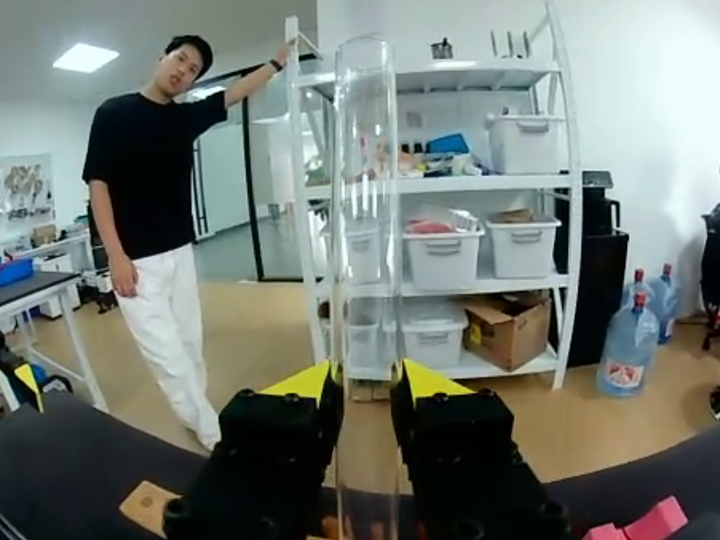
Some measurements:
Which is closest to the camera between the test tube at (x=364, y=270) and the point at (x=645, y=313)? test tube at (x=364, y=270)
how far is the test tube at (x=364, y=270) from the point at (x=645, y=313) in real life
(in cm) 157.5
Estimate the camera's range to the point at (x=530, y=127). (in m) 1.080
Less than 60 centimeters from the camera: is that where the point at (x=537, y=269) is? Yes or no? No
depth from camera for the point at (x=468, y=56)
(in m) 1.453
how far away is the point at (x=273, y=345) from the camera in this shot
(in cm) 217.0
